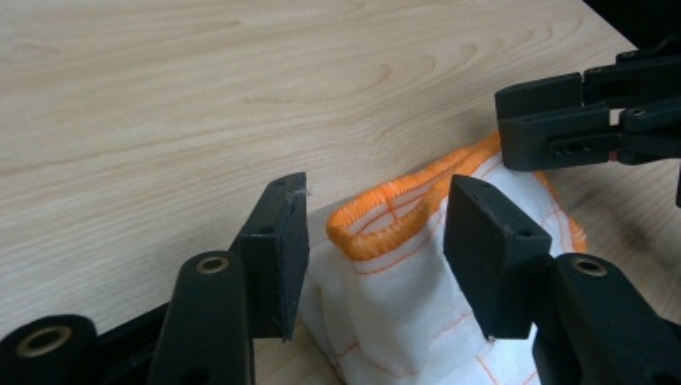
Query: I want to know how far the cloth at column 392, row 327 is from the camera.
Result: 121 millimeters.
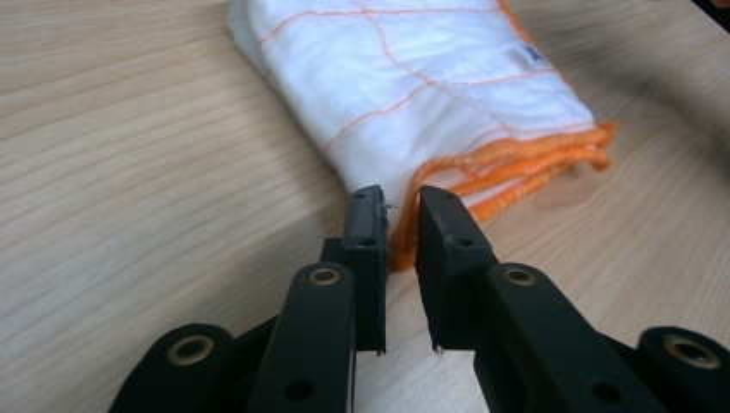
Query: I want to know how far the point at column 128, row 252 is from the camera.
Result: 102 millimeters.
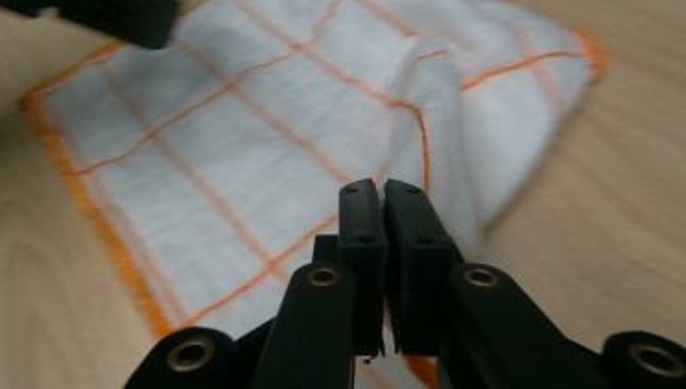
Query: I want to know how far the point at column 113, row 225 is from the camera.
Result: 169 millimeters.
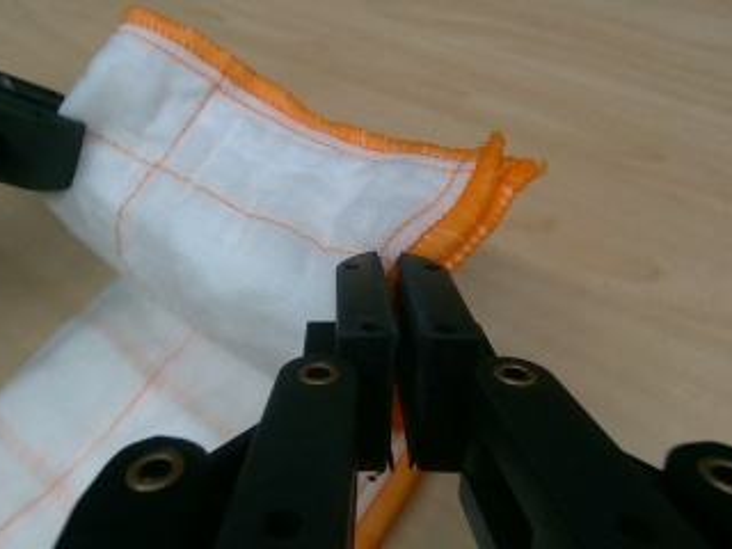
Query: I want to know how far the cloth at column 232, row 195 is from the camera.
Result: 121 millimeters.
